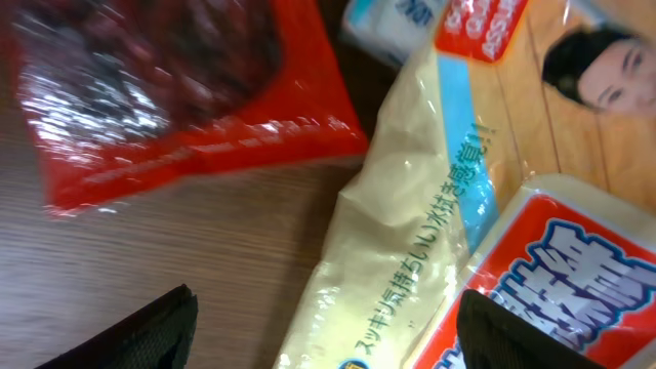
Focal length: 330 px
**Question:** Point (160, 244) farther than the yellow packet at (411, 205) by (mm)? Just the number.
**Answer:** 34

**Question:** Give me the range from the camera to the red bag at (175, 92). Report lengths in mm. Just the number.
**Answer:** 102

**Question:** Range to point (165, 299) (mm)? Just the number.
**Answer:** 81

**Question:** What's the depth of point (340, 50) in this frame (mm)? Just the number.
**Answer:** 130

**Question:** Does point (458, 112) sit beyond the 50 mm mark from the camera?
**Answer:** yes

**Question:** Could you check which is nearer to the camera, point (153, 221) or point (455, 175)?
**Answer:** point (455, 175)

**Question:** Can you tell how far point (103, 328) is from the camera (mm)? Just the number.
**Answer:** 141

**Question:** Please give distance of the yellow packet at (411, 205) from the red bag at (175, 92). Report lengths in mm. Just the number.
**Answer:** 81

